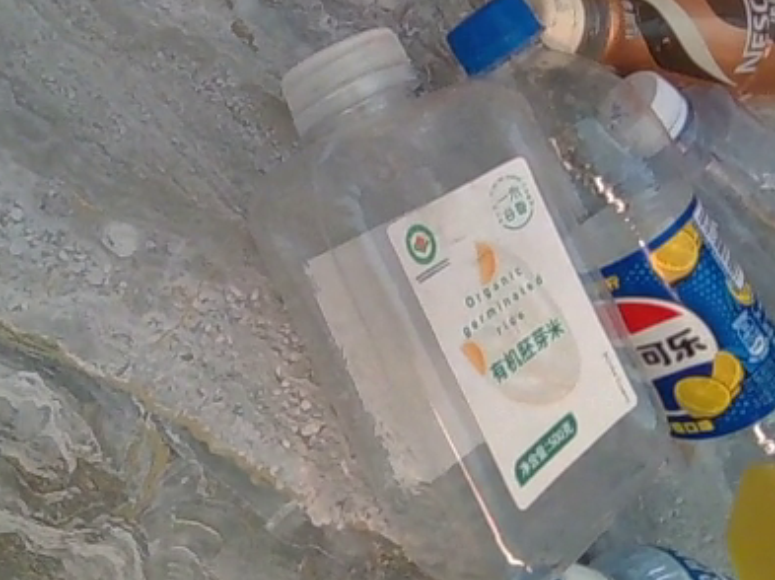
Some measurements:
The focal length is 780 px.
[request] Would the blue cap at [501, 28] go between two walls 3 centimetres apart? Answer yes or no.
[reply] yes
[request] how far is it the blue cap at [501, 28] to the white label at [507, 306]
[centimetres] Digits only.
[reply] 9.7
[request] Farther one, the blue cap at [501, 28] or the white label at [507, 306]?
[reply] blue cap
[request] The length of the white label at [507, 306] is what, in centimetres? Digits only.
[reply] 8.6
